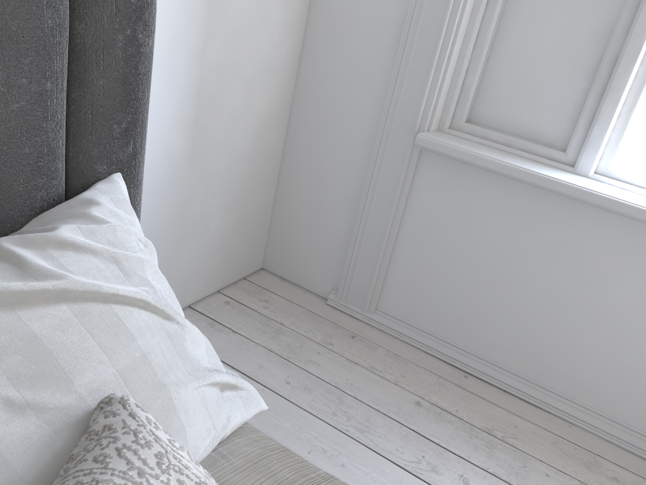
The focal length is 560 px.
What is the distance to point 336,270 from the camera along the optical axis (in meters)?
2.38

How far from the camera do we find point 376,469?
1613mm

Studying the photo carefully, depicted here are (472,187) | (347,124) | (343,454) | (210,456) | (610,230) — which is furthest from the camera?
(347,124)

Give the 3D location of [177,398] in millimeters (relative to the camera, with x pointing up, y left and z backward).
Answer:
(-213, 197, -757)

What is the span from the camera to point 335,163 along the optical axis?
225cm

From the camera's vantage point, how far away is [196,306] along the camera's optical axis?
7.15 feet

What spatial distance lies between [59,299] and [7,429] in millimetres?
159

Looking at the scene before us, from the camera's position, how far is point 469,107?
203cm

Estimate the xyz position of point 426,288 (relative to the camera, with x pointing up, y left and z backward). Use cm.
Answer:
(-19, -41, -219)

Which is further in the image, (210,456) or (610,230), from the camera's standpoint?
(610,230)

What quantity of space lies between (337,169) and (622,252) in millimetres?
1059

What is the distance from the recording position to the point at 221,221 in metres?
2.16

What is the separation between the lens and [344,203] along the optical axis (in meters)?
2.27

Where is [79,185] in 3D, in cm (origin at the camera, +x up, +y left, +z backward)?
(9, 39, -88)

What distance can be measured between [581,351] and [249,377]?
1.15 m

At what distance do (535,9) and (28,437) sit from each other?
1914 mm

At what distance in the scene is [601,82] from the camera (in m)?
1.79

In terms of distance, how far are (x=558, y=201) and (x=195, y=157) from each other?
1220 mm

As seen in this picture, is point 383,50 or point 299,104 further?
point 299,104

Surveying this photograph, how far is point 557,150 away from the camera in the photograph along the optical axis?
1.92 m

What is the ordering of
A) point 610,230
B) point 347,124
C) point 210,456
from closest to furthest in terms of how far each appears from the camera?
point 210,456 < point 610,230 < point 347,124

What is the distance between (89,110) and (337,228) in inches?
60.6
